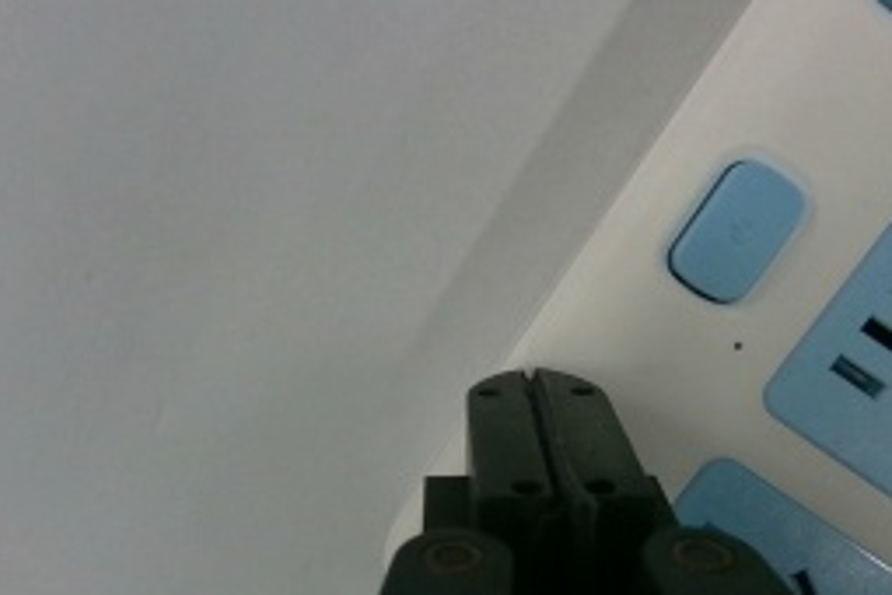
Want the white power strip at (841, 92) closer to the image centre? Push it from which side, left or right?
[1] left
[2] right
2
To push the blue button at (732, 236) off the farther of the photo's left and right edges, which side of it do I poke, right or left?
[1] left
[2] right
2
